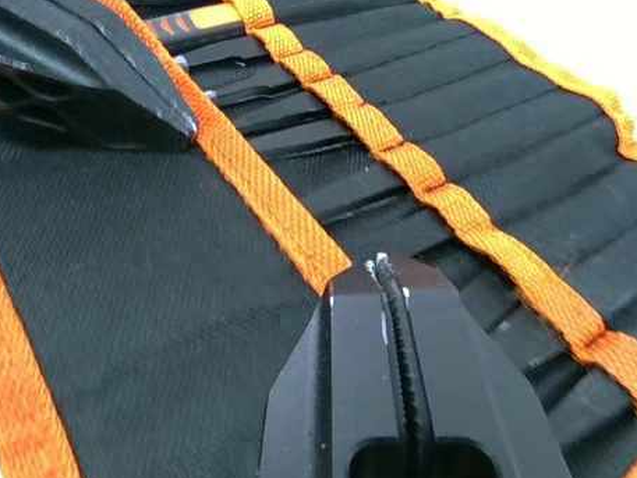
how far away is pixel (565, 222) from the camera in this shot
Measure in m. 0.135 metres
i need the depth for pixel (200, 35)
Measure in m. 0.164 metres
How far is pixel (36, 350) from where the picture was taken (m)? 0.098 metres
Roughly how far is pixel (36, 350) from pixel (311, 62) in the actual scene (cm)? 10.9 centimetres
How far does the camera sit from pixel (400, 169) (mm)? 136 millimetres
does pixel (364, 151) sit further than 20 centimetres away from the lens no
